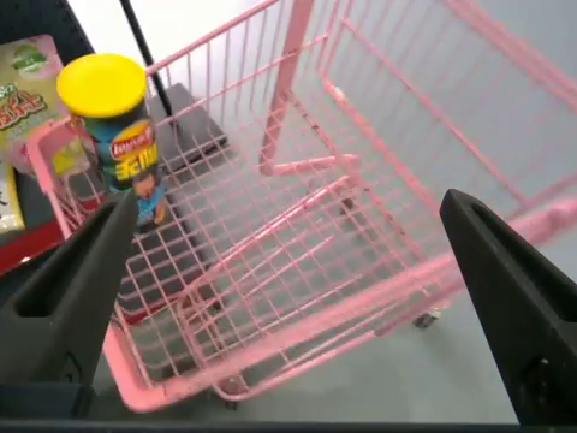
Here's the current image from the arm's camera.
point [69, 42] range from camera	2.2 ft.
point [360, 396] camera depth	3.2 ft.
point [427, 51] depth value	4.7 ft.
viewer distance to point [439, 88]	4.6 ft.
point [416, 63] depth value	4.7 ft.
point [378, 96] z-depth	4.4 ft.
